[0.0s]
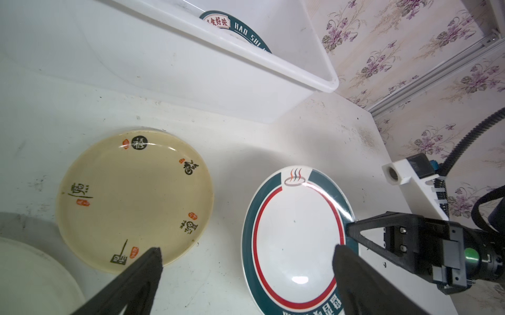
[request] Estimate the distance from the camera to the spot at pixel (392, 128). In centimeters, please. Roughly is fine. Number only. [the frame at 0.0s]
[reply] 76
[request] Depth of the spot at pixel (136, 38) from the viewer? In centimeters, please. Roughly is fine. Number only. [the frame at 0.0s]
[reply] 16
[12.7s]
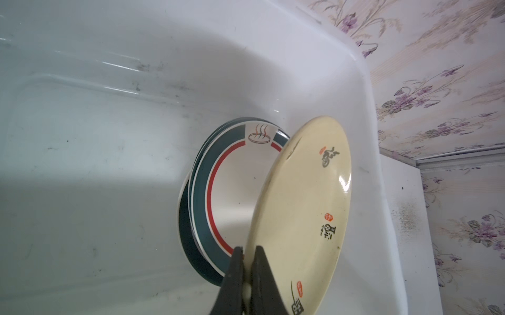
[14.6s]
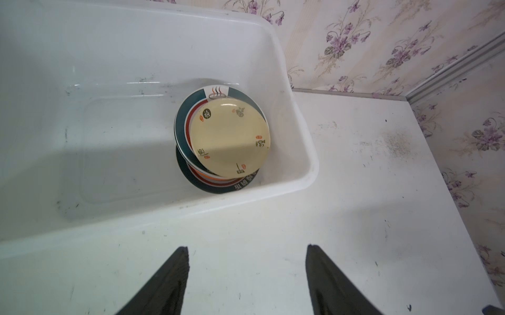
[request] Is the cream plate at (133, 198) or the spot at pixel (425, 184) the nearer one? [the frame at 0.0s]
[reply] cream plate at (133, 198)
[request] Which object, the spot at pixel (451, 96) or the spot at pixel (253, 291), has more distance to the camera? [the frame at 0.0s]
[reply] spot at pixel (451, 96)
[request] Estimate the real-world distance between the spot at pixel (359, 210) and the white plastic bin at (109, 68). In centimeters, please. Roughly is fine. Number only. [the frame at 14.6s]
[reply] 61
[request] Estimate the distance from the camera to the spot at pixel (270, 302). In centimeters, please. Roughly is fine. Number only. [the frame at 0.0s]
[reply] 19
